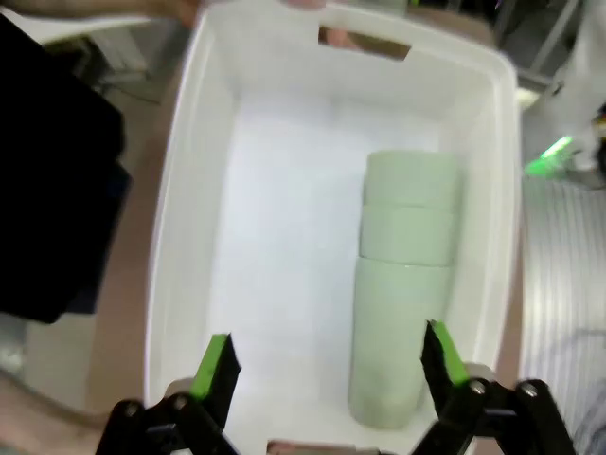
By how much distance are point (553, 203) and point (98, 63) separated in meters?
2.63

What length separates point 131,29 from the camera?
1.43 meters

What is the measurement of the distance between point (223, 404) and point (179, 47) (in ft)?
7.51

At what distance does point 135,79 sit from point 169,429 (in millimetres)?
2251

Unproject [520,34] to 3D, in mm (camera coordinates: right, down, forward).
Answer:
(1189, -1095, 1395)

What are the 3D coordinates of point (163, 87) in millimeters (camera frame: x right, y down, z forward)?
(-819, -851, 1766)

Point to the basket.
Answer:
(189, 190)

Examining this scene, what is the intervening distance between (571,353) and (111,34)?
226.5 centimetres

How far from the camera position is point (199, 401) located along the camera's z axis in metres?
0.10

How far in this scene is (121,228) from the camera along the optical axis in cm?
47.0

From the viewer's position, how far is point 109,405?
0.39 meters

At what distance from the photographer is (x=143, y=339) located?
41.9 centimetres

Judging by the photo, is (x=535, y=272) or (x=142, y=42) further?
(x=142, y=42)

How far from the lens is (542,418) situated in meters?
0.07

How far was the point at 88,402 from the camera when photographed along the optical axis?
1.279ft

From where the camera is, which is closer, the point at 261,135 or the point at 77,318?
the point at 261,135

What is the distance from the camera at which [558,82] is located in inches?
19.37
